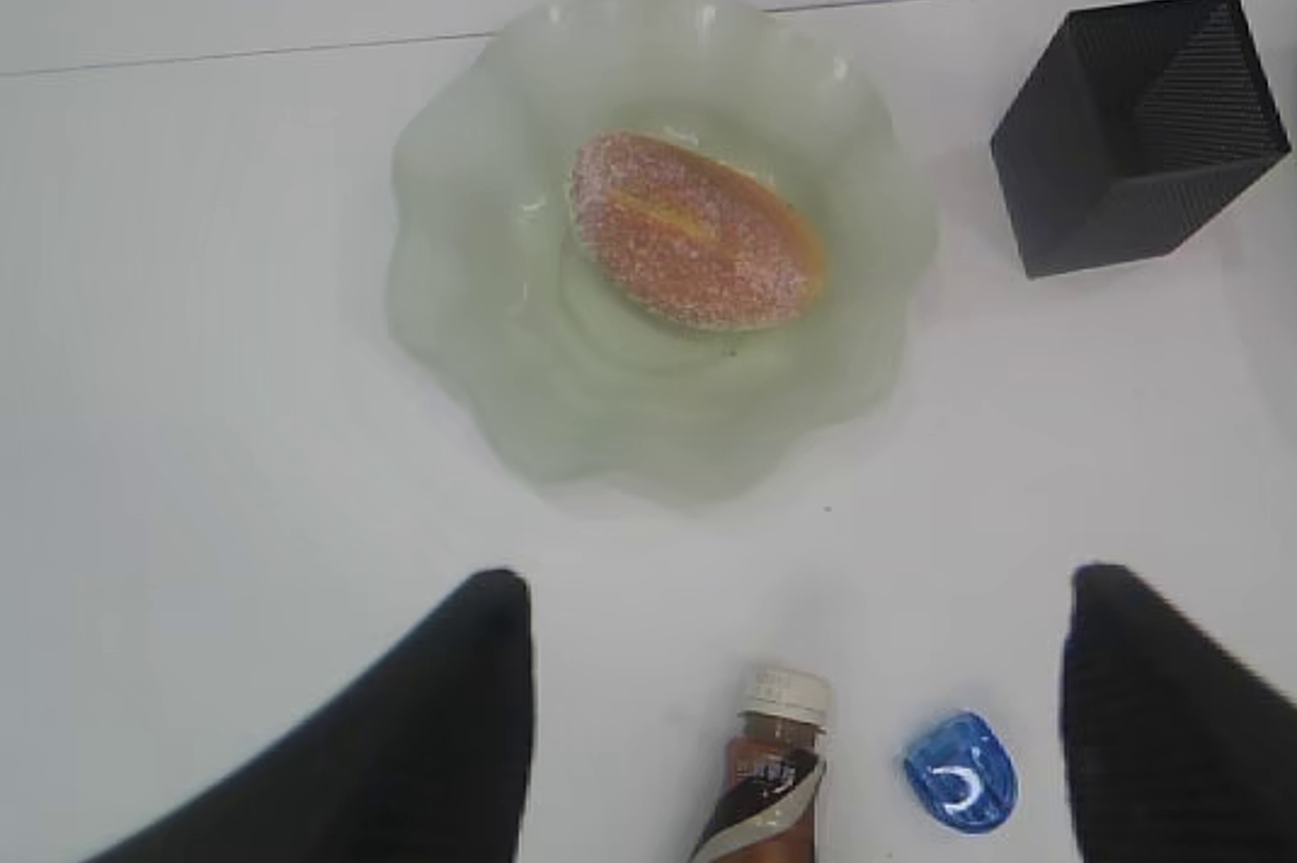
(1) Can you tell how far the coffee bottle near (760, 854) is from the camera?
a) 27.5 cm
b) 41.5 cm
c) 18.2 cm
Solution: b
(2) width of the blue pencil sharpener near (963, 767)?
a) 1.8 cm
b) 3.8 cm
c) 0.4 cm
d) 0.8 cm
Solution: b
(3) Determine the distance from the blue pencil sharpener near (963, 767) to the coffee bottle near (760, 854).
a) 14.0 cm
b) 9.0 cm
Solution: b
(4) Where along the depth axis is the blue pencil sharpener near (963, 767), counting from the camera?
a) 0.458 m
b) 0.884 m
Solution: a
